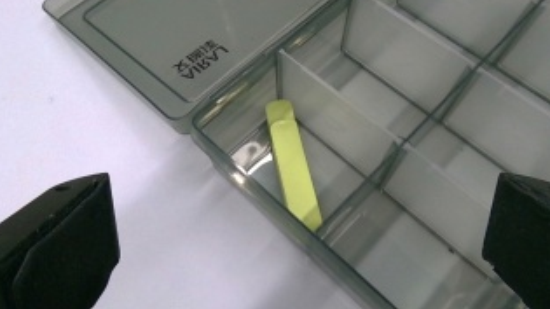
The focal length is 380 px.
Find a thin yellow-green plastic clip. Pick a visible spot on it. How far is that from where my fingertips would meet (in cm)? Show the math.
Where the fingertips would meet: pixel (308, 191), depth ≈ 11.2 cm
Thin yellow-green plastic clip: pixel (301, 199), depth ≈ 16.6 cm
Ahead = object depth - fingertip depth = 16.6 - 11.2 = 5.4 cm
Right of the fingertips ≈ 0.2 cm
Down from the fingertips ≈ 0.4 cm
Total distance = sqrt(ahead^2 + right^2 + down^2) = sqrt(5.4^2 + 0.2^2 + 0.4^2) = 5.4 cm
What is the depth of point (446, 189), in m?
0.138
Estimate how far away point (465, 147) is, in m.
0.181
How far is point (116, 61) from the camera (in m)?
0.198
